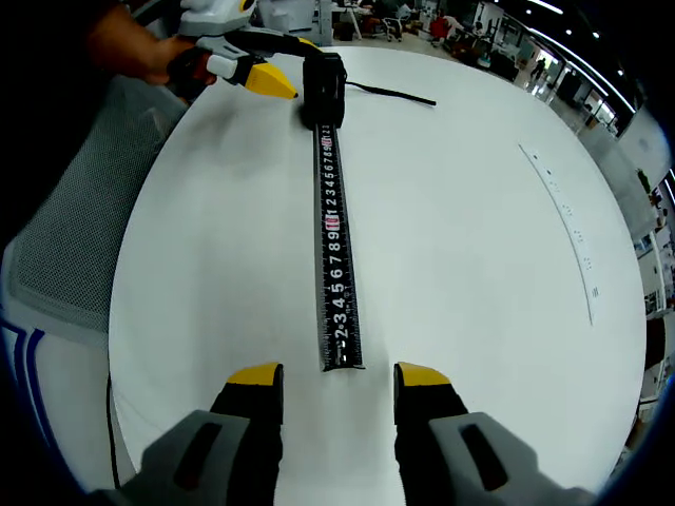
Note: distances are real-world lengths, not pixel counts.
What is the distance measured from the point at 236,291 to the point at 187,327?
5.5cm

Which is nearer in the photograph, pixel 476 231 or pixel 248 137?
pixel 476 231

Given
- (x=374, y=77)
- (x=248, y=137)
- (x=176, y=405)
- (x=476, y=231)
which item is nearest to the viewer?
(x=176, y=405)

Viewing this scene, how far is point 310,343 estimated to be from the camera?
143 mm

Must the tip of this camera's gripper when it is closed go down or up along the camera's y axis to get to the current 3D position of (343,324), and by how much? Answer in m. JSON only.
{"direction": "up", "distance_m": 0.023}

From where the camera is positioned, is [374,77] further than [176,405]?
Yes

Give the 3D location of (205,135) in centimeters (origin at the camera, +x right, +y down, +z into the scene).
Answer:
(-18.9, -17.5, 23.2)

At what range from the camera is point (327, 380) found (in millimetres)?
133

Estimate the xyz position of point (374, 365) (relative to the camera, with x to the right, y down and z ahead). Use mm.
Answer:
(23, 70, 137)

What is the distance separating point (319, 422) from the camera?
0.400ft

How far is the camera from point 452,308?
0.494 feet

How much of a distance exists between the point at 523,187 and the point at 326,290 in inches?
10.88

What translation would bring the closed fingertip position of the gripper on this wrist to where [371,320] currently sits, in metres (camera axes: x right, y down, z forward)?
(0.017, -0.020, 0.023)

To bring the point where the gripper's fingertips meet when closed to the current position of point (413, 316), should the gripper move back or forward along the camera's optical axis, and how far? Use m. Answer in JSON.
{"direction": "forward", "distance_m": 0.024}

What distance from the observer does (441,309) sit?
15.0 cm

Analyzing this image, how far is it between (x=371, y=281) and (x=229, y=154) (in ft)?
0.689

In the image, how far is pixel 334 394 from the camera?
0.425ft

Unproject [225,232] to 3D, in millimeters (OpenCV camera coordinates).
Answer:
(-100, -25, 174)

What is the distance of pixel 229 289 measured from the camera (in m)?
0.155

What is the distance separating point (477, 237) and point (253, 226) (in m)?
0.196

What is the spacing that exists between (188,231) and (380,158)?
201 mm

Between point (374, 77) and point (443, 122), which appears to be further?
point (374, 77)

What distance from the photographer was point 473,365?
13.4 cm

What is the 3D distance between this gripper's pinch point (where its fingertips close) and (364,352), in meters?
0.019

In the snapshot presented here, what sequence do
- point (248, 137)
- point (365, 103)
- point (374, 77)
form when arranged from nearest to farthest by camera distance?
point (248, 137)
point (365, 103)
point (374, 77)

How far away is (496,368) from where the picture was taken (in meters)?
0.131

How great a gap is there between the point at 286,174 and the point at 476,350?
0.736 feet
